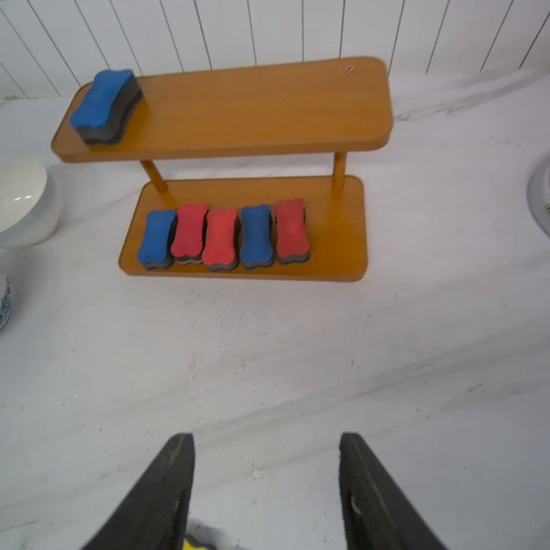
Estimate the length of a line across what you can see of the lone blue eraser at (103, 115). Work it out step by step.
Physical size ≈ 7.6 cm
Opposite edges: (86, 143), (131, 71)
Apparent size = √((131 − 86)² + (143 − 71)²) = 85 px
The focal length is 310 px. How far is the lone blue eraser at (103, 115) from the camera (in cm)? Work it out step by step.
Distance = focal length × physical size / apparent size = 310 × 7.6 / 85 = 27.7 cm
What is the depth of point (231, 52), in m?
0.512
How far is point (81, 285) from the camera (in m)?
0.386
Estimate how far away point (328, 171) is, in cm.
41.2
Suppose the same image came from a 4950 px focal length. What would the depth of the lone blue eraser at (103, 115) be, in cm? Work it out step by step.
Distance = focal length × physical size / apparent size = 4950 × 7.6 / 85 = 442.6 cm
